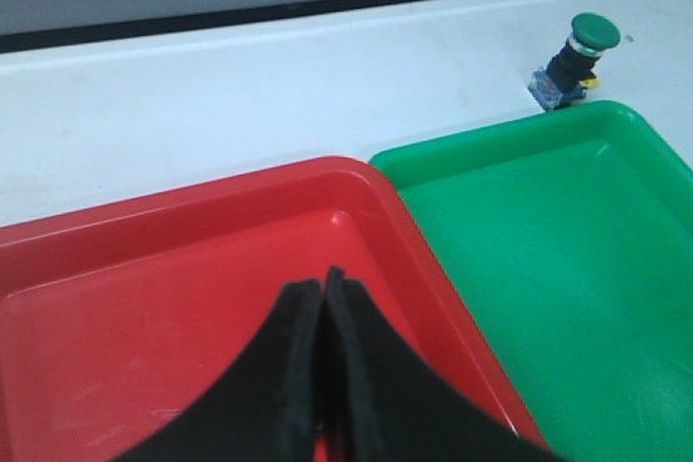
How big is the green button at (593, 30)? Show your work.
Real size: about 3.7 cm
Opposite edges: (572, 20), (618, 43)
Apparent size = sqrt((618 - 572)^2 + (43 - 20)^2) = 51 px
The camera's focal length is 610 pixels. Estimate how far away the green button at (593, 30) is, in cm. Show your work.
Depth = focal length * real size / apparent size = 610 * 3.7 / 51 = 44.3 cm
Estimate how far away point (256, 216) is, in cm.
39.1
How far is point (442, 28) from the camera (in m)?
0.56
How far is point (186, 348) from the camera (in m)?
0.34
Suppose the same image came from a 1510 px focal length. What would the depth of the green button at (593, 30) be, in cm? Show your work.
Depth = focal length * real size / apparent size = 1510 * 3.7 / 51 = 109.5 cm
